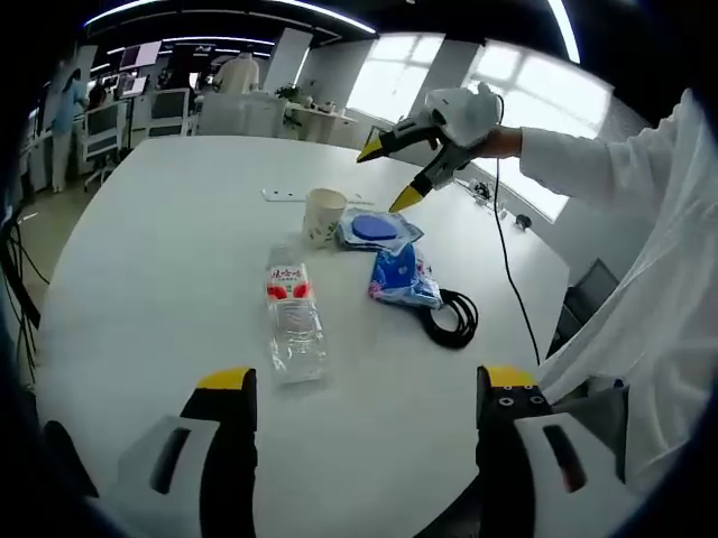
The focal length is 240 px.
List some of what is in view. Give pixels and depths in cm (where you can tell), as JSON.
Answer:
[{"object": "standing person", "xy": [67, 102]}, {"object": "coiled black cable", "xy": [452, 317]}, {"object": "blue tissue pack", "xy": [401, 278], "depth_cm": 37.7}, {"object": "paper cup", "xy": [322, 214], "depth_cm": 34.3}, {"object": "clear plastic bottle", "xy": [295, 319]}, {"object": "small white flat strip", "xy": [283, 195], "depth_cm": 48.1}]

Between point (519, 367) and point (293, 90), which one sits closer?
point (519, 367)

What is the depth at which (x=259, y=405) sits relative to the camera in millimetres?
174

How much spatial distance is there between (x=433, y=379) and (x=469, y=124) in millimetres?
306

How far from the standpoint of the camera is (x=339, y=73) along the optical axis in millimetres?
3805

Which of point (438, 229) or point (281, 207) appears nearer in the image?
point (281, 207)

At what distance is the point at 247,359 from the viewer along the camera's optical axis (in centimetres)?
20.4

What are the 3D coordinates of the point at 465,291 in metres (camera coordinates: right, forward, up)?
(0.197, 0.450, -0.050)

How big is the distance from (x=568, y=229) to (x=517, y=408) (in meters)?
2.441

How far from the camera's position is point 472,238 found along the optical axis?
0.727 m

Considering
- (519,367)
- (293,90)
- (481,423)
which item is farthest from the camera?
(293,90)

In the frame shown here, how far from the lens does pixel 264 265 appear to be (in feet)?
1.025

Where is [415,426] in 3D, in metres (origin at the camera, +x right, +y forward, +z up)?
(0.052, 0.209, -0.171)

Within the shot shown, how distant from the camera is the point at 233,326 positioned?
8.84 inches

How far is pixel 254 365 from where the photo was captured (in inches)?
7.97

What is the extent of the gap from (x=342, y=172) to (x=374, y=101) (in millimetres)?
3576

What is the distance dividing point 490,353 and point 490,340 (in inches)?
1.27

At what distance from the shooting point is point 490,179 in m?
2.183
